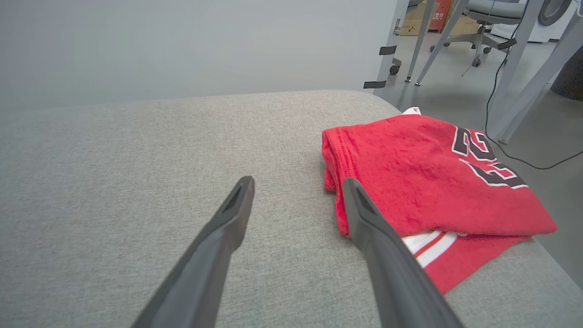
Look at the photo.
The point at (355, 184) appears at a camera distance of 3.9 in.
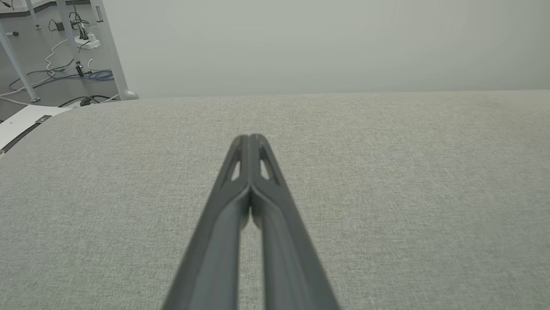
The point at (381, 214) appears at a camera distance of 10.9 in.
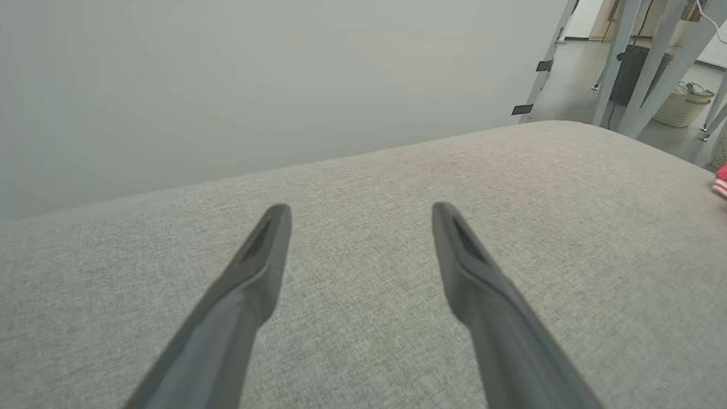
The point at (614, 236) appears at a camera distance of 10.1 in.
